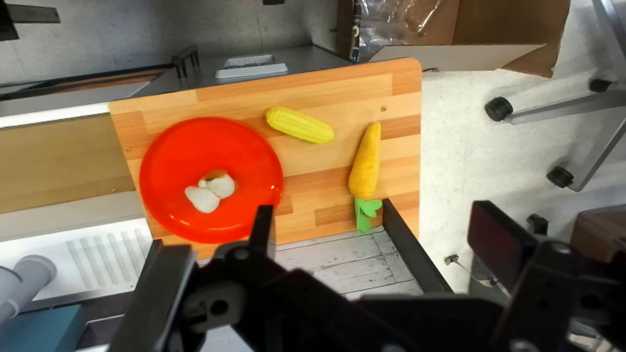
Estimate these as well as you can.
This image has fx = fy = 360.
depth reading for pixel (86, 239) (centimeters) = 48.8
pixel (477, 23) depth estimate (centimeters) = 88.3
pixel (302, 116) distance to camera (centimeters) = 44.5
deeper object, pixel (327, 105) vs pixel (304, 324) = pixel (327, 105)
